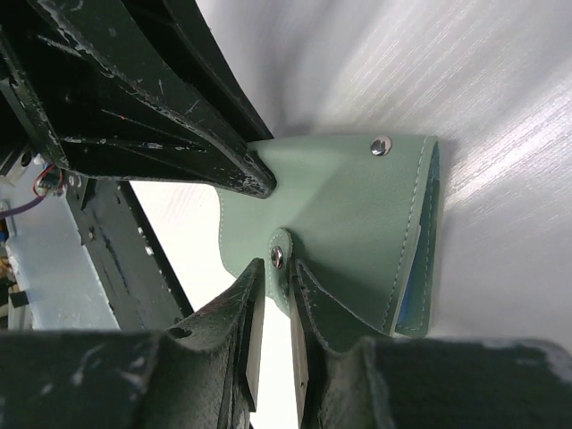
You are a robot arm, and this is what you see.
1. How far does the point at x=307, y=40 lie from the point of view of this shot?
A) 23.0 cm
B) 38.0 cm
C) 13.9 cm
C) 13.9 cm
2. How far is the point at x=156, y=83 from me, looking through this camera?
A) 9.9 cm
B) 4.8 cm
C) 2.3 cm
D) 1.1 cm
A) 9.9 cm
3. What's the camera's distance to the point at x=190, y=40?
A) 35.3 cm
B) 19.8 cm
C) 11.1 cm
C) 11.1 cm
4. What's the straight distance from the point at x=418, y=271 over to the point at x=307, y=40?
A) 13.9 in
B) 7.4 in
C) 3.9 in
C) 3.9 in
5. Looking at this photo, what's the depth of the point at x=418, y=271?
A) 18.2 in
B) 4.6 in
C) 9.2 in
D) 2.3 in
B) 4.6 in
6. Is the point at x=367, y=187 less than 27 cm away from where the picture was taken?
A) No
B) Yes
B) Yes
